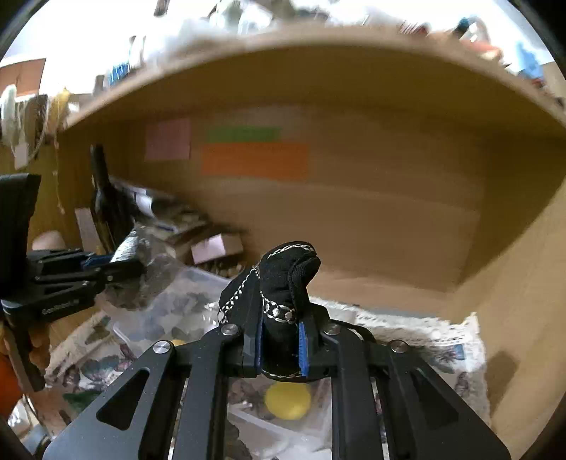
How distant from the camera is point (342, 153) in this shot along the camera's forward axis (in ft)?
1.001

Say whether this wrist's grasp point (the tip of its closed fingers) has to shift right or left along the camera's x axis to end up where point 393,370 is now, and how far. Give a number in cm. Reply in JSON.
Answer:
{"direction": "right", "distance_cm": 3.8}

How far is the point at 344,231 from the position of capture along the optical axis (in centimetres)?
35.2

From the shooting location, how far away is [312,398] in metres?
0.183

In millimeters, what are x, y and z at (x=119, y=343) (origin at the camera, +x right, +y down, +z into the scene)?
(-241, 165, 235)

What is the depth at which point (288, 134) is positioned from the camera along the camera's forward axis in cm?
32.1

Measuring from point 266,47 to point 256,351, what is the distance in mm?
167

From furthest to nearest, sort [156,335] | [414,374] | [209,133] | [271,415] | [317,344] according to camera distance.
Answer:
[209,133] → [156,335] → [271,415] → [317,344] → [414,374]

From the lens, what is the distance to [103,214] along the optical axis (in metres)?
0.279

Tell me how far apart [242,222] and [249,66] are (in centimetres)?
29.9

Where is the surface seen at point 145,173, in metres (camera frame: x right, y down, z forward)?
(-0.323, -0.148, 0.449)

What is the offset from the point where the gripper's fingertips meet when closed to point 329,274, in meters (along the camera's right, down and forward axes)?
(0.093, 0.037, 0.261)

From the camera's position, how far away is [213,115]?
13.57 inches

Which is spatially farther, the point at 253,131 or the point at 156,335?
the point at 253,131

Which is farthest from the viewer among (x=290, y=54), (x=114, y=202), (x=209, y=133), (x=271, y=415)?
(x=209, y=133)

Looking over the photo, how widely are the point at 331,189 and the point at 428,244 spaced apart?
19.3cm

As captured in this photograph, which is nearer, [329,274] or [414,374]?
[414,374]

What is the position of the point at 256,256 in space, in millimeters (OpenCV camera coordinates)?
(-41, 42, 428)

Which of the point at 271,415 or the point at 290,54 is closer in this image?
the point at 290,54

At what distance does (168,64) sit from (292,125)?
225mm

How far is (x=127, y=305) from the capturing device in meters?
0.164

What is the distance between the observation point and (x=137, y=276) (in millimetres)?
170

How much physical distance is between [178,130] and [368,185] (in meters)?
0.377

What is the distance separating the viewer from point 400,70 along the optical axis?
0.108 meters

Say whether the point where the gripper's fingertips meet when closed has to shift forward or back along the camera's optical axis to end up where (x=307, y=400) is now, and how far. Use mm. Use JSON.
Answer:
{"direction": "forward", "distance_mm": 41}

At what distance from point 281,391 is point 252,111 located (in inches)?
15.57

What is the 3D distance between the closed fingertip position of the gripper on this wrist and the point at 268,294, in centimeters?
3.4
